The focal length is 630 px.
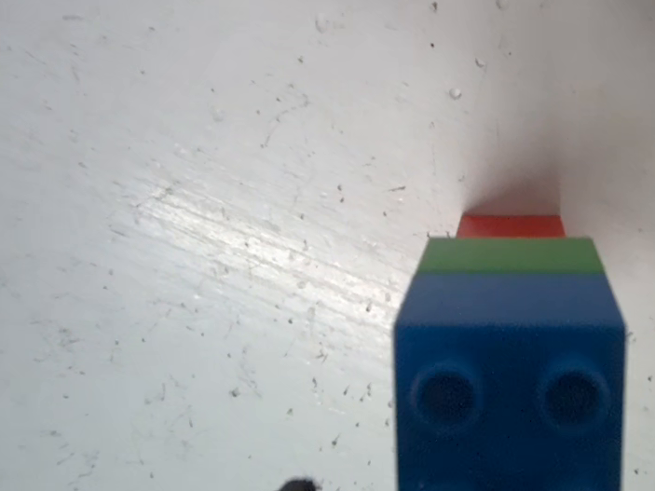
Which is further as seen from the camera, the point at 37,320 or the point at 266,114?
the point at 37,320

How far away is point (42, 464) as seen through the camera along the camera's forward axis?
0.266m

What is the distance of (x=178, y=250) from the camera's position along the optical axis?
0.226 meters

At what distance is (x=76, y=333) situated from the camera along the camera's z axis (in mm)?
245

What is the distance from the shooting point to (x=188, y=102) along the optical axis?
8.21 inches

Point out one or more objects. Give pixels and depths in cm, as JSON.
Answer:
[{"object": "blue brick", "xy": [511, 359], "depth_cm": 8.2}]

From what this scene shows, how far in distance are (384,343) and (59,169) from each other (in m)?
0.114

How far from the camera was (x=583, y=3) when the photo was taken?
6.50 inches

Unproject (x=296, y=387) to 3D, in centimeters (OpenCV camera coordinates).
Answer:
(-0.7, 4.3, 23.1)

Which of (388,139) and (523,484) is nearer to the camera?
(523,484)

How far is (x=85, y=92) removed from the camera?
21.7 centimetres

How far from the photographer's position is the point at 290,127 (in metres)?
0.202

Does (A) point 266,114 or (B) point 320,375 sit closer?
(A) point 266,114

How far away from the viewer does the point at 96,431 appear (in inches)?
10.08

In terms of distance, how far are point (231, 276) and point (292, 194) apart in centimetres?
3.4

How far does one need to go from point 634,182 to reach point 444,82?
0.216ft

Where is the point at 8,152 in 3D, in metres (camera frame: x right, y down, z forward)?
(-0.094, -0.029, 0.230)
